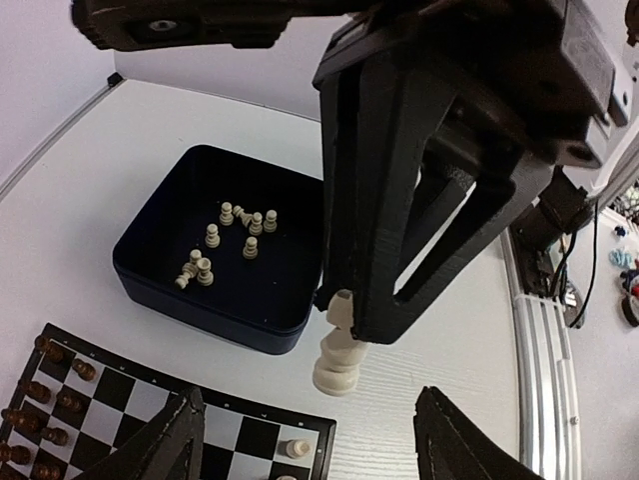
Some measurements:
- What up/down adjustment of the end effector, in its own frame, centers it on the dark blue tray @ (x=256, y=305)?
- It's 11.6 cm down.
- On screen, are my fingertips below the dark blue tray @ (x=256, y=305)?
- Yes.
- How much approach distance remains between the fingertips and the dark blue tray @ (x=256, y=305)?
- Estimated 20.5 cm.
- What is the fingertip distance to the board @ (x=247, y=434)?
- Estimated at 18.9 cm.
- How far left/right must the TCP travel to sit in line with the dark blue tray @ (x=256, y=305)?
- That's 5.4 cm left.
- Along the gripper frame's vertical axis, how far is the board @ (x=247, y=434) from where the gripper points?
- The gripper should go 16.0 cm down.
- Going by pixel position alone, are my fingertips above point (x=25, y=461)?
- Yes.
